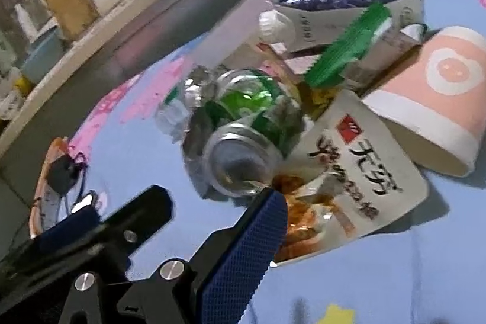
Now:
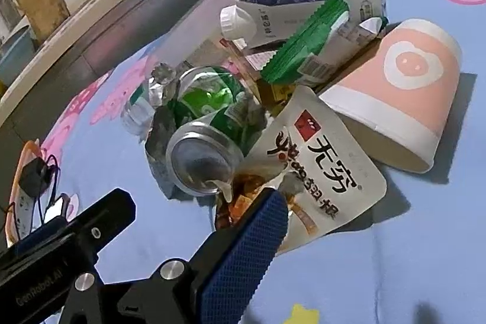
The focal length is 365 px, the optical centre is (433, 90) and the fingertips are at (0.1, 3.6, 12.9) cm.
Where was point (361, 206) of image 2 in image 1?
[401, 208]
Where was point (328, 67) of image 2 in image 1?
[371, 72]
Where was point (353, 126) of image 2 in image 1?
[396, 130]
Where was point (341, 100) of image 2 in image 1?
[384, 104]
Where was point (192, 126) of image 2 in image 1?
[231, 127]
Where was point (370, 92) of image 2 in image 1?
[413, 97]
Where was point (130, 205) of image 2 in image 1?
[168, 203]
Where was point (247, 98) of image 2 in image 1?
[286, 101]
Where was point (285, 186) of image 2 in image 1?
[325, 188]
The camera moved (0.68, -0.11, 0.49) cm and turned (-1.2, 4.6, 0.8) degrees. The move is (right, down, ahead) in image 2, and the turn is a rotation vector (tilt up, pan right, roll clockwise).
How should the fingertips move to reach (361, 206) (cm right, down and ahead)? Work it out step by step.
Same point in image 1: (401, 208)
Lens distortion: too large to triangulate
Estimated depth ≈ 19.1 cm
Right of the camera ≈ -4.0 cm
Down from the camera ≈ 6.4 cm
Offset = (right, down, depth) - fingertips = (-4.0, 6.4, 19.1) - (0.1, 3.6, 12.9) = (-4.1, 2.8, 6.2) cm
If I closed now, would that point be between the fingertips? no
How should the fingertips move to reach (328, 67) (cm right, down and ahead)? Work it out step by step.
Same point in image 1: (371, 72)
Lens distortion: too large to triangulate
Estimated depth ≈ 21.7 cm
Right of the camera ≈ -6.4 cm
Down from the camera ≈ -1.4 cm
Offset = (right, down, depth) - fingertips = (-6.4, -1.4, 21.7) - (0.1, 3.6, 12.9) = (-6.5, -5.0, 8.8) cm
If I closed now, would that point be between the fingertips? no
